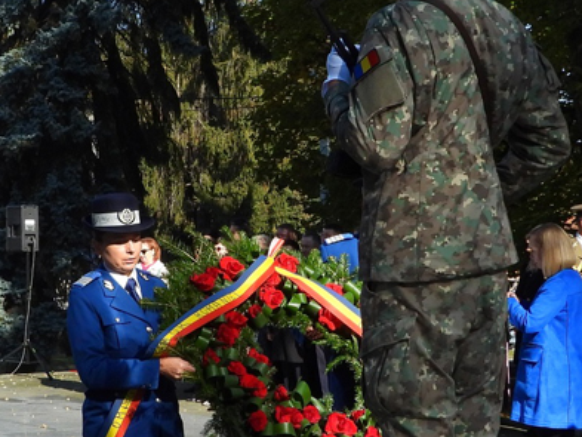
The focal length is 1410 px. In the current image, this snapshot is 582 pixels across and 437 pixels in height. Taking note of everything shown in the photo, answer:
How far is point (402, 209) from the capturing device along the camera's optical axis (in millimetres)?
4293

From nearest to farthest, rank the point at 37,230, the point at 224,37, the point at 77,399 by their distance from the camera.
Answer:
the point at 77,399, the point at 37,230, the point at 224,37

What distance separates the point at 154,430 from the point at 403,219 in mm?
2090

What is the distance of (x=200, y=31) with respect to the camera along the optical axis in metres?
28.9

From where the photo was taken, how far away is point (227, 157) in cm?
3922

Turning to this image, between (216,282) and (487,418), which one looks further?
(216,282)

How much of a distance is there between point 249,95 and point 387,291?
35406 millimetres

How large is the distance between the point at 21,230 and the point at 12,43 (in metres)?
5.88

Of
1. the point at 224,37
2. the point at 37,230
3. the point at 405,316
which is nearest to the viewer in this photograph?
the point at 405,316

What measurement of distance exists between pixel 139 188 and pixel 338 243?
21889mm

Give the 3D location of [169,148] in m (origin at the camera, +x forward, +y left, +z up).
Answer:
(31.12, 2.67, 1.54)

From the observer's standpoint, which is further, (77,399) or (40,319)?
(40,319)

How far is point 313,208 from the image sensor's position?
1018 inches

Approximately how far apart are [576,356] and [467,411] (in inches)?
181

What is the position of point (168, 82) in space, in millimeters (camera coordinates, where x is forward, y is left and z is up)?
(29389, 2555, 2843)

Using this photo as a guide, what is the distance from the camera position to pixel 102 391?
590cm

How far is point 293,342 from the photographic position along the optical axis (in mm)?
6538

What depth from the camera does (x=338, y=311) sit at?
6.22 meters

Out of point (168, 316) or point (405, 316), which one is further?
point (168, 316)

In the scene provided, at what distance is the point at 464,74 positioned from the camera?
14.3 feet

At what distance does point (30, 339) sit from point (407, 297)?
24.1m

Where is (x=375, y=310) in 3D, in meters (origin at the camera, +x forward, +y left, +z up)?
(4.37, -0.25, -0.28)

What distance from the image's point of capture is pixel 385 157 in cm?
420
